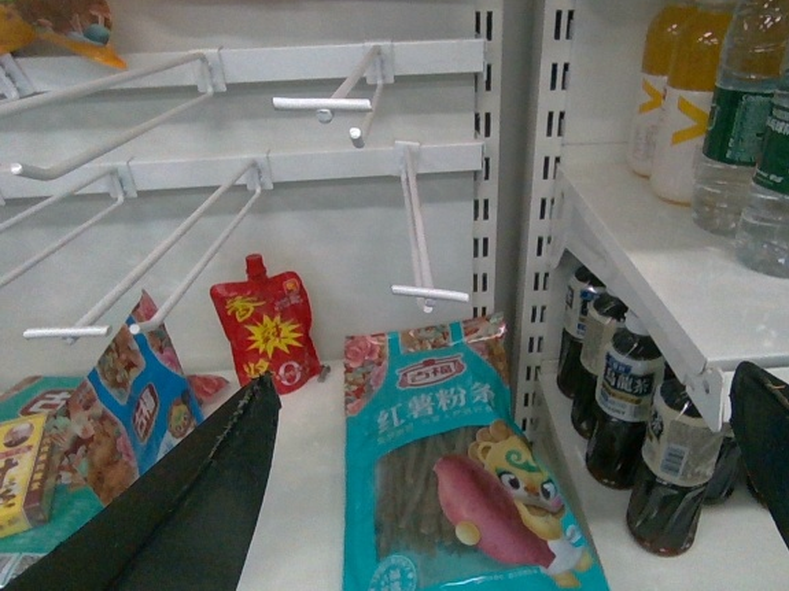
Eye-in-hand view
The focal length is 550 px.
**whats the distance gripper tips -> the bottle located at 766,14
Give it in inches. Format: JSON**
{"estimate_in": 15.7}

